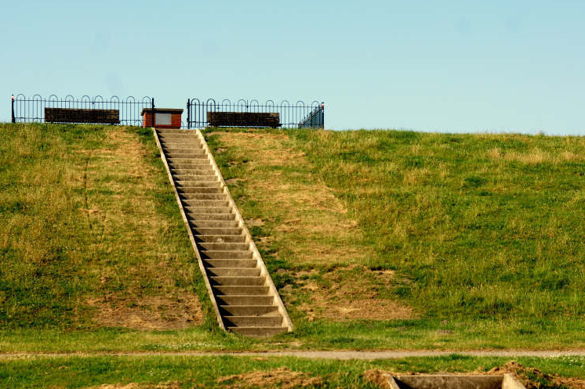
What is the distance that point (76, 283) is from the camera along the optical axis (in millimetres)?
19311

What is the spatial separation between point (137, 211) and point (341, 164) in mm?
9456

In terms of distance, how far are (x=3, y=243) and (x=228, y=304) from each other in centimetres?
735

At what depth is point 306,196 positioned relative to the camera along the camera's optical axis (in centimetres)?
2670

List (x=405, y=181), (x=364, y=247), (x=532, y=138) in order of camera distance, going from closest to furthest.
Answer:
(x=364, y=247) < (x=405, y=181) < (x=532, y=138)

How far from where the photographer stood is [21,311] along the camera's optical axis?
57.7 ft

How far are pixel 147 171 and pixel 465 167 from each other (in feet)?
43.9

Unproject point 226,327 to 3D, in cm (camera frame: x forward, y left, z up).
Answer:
(1732, 163, -328)

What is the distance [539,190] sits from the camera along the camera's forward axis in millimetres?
27106

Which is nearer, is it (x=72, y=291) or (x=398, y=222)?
(x=72, y=291)

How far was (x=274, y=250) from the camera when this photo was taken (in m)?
21.9

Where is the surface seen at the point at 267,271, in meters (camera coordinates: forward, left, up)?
(20.26, 0.71, -2.24)

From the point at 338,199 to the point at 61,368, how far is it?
52.4 feet

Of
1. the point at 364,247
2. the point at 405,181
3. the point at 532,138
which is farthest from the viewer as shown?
the point at 532,138

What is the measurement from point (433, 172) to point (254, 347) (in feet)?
52.3

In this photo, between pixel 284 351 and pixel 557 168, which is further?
pixel 557 168

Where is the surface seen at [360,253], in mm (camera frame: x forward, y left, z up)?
(21987, -2125, -1867)

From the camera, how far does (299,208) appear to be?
25527mm

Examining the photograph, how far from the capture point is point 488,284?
65.5 feet

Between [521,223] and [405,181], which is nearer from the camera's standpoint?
[521,223]

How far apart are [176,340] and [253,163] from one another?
15174 mm

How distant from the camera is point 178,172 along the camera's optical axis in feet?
93.2

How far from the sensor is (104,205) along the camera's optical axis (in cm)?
2465
